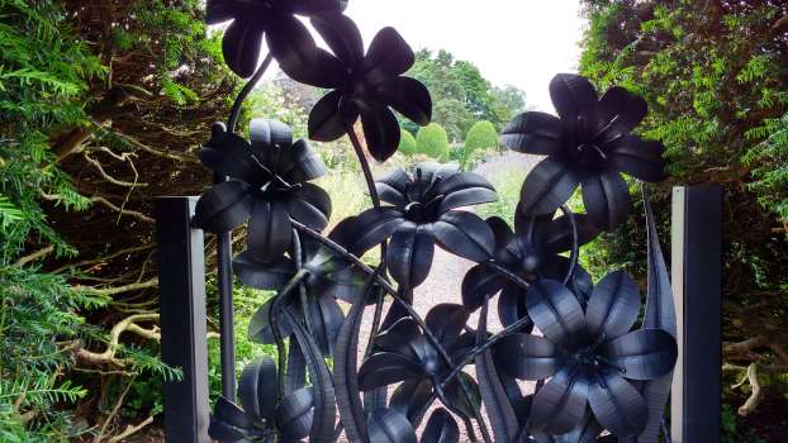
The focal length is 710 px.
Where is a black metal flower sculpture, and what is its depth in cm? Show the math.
Location: (588, 356)
Edges: (509, 336), (658, 377)
Size in pixels = √((658 - 509)² + (377 - 336)²) = 155 px
True size ≈ 37.0 cm
Depth = focal length × true size / size in pixels = 710 × 37.0 / 155 = 169.5 cm
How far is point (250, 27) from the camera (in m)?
1.800
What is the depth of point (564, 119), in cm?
176.3
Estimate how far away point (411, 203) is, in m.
1.912
